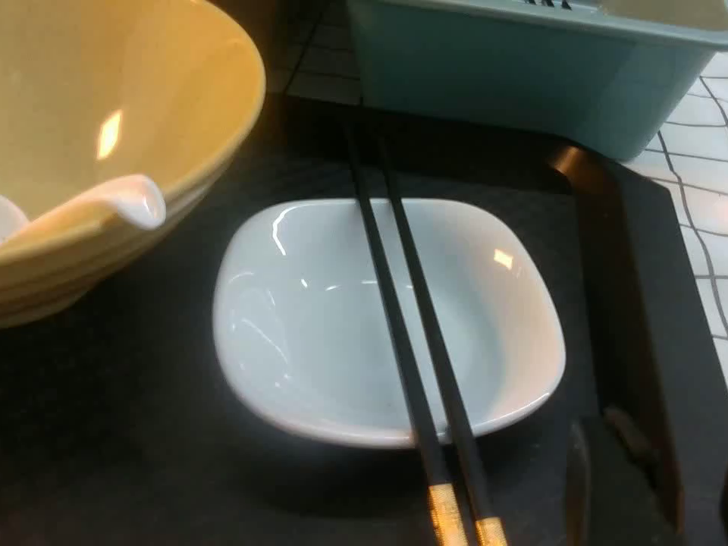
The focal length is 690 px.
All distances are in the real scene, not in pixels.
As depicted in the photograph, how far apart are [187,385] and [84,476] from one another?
0.042 meters

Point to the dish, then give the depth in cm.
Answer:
[302, 325], 25.3 cm

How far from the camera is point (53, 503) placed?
0.203 meters

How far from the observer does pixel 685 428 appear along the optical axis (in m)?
0.219

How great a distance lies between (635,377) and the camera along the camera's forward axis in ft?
0.786

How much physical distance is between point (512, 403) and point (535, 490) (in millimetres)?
28

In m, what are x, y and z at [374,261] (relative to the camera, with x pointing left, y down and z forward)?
(-0.004, -0.005, 0.275)

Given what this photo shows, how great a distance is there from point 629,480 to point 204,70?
240 mm

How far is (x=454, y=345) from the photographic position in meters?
0.252

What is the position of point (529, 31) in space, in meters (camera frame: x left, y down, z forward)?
(-0.075, -0.110, 0.311)

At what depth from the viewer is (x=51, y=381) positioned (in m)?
0.235

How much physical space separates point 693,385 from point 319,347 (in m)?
0.132

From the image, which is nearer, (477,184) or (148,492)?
(148,492)

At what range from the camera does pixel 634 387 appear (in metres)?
0.238

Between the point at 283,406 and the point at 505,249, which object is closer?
the point at 283,406

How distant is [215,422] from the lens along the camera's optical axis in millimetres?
226

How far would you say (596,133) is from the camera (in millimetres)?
351
